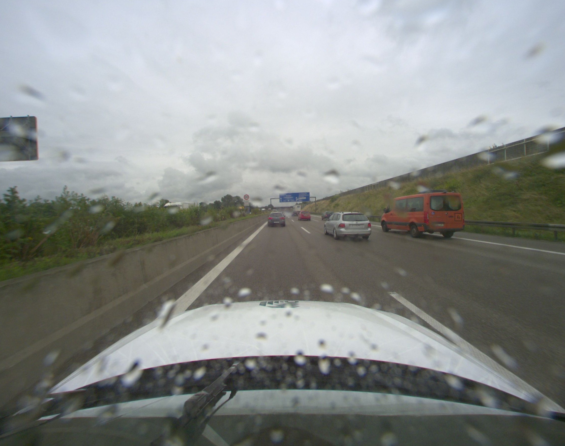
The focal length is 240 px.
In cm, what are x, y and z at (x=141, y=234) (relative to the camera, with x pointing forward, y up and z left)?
(719, -34, 428)

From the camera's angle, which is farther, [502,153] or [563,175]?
[502,153]

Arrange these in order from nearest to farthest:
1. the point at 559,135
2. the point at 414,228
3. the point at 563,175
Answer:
the point at 414,228
the point at 563,175
the point at 559,135

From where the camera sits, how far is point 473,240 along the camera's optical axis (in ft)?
38.5

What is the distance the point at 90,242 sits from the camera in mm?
5015

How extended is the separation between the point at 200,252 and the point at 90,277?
161 inches

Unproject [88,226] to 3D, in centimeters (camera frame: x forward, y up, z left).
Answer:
(509, -7, 421)

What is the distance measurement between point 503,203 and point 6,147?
37.0 meters

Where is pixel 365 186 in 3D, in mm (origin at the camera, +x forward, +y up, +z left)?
(72137, 10881, -24496)

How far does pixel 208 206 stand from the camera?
16437mm

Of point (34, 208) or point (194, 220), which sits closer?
point (34, 208)

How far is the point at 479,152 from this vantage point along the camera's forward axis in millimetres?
30502

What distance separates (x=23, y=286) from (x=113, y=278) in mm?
1198

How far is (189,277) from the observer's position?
5.64 meters

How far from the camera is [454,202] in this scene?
1132cm

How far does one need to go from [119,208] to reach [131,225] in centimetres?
78

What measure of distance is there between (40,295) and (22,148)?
21.2 m

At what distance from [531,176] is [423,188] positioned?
647 inches

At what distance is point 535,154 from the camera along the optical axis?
23.7 m

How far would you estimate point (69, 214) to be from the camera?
488 cm

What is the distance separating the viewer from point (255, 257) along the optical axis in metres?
8.02

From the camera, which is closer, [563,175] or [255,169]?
[563,175]

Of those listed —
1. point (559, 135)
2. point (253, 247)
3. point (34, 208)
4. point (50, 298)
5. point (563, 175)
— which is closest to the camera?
point (50, 298)
